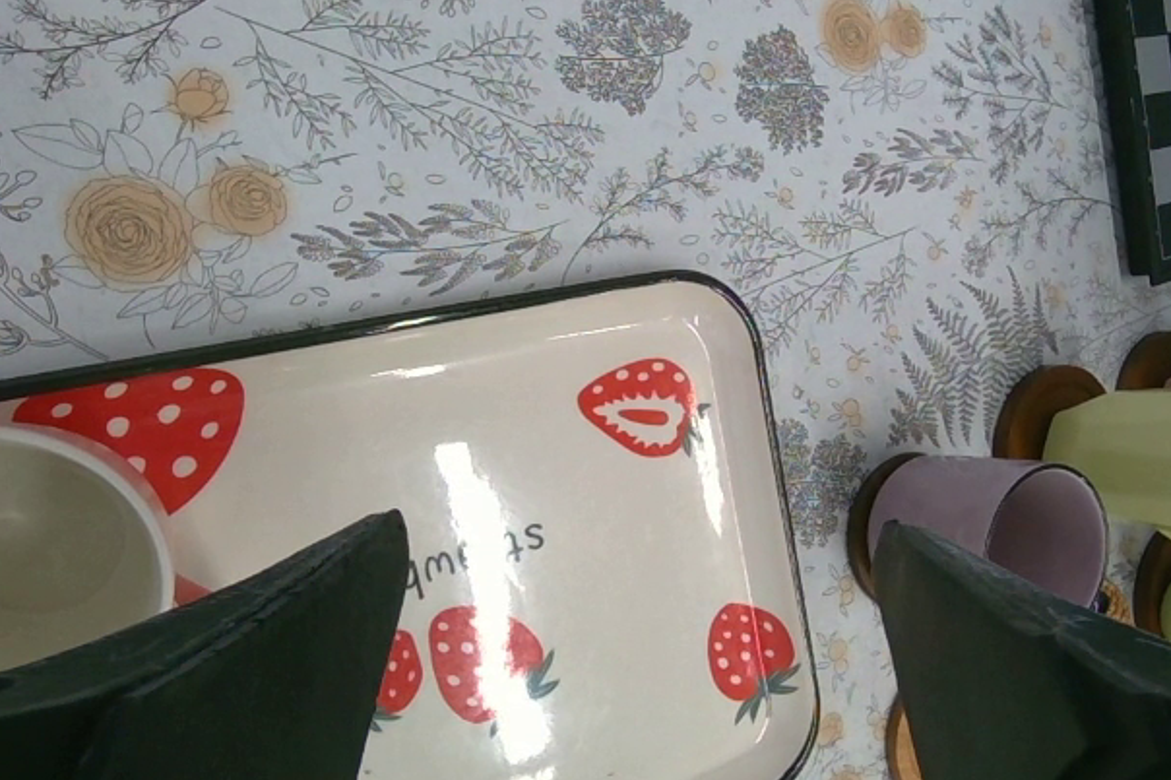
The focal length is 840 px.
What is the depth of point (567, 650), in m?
0.378
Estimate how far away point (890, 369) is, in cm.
46.8
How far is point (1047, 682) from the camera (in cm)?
8.8
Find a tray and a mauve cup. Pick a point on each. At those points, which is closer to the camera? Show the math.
Tray: at (549, 420), depth ≈ 37.0 cm
Mauve cup: at (1051, 522), depth ≈ 42.7 cm
Compare the depths: 37.0 < 42.7
Answer: tray
